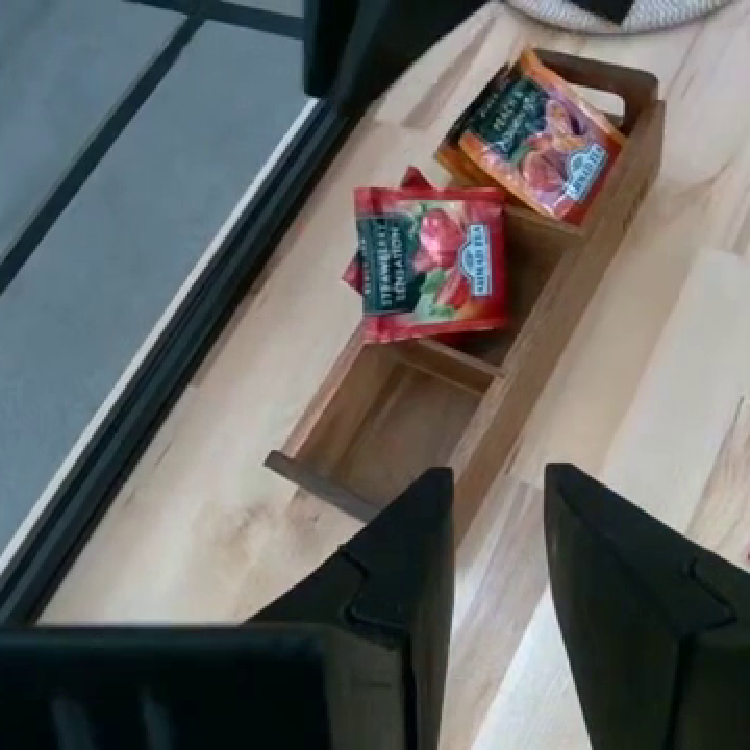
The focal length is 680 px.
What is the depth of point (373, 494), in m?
0.325
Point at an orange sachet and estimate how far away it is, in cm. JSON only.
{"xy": [538, 142], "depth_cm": 31.6}
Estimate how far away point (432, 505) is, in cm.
8.9
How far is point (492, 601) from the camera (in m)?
0.298
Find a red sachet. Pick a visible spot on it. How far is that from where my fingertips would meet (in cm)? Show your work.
Where the fingertips would meet: pixel (504, 500), depth ≈ 11.0 cm
Red sachet: pixel (432, 263), depth ≈ 30.0 cm
Forward = object depth − fingertip depth = 30.0 − 11.0 = 19.0 cm
Right of the fingertips ≈ -1.4 cm
Down from the fingertips ≈ -7.1 cm
Total distance = √(forward² + right² + down²) = √(19.0² + (-1.4)² + (-7.1)²) = 20.3 cm
